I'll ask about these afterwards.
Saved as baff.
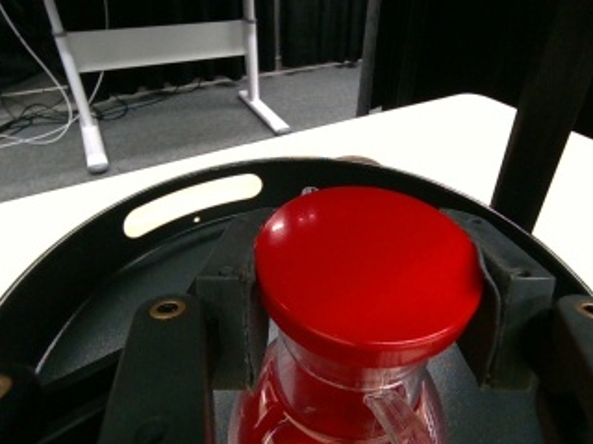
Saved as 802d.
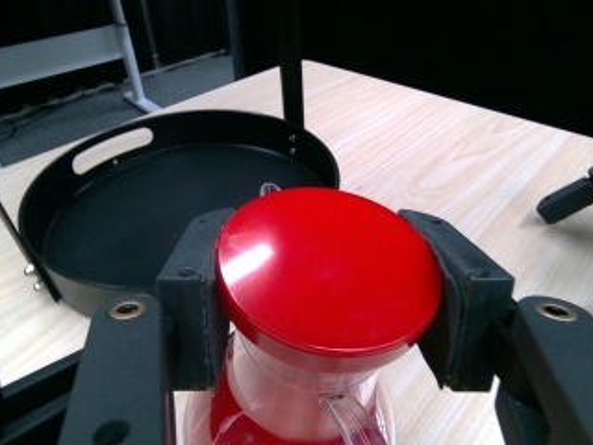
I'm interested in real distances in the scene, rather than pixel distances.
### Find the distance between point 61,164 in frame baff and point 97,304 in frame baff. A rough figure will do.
~62 inches

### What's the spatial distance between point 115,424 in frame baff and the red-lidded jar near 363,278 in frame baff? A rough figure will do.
~2 inches

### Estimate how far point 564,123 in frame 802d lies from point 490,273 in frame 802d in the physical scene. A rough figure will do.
~36 inches

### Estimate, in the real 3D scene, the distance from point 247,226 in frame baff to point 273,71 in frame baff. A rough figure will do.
~97 inches

